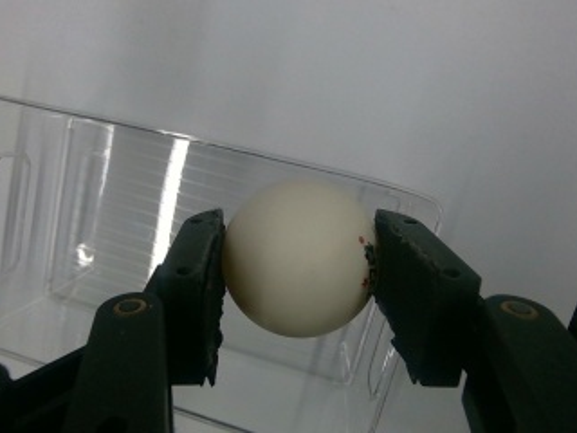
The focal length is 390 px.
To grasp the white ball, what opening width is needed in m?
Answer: The real width of the white ball is roughly 0.030 meters.
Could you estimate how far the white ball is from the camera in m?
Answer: The white ball appears at a camera distance of 0.078 meters.
